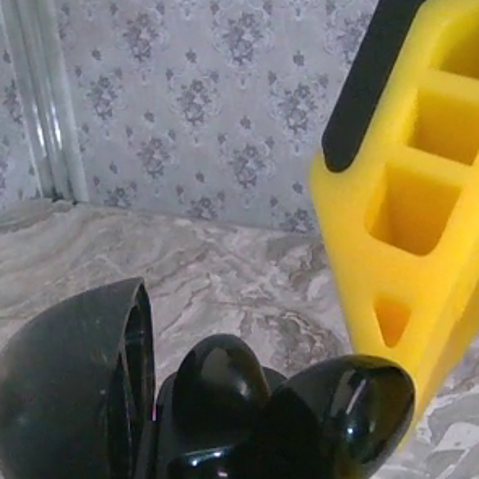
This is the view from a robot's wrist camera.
### Should the camera swing right or left to carry the protruding earbud located at (x=333, y=422) away from the centre of the view?
Left

### If the image were rotated by two quarter turns, would the protruding earbud located at (x=333, y=422) sit on the left or right?
Left

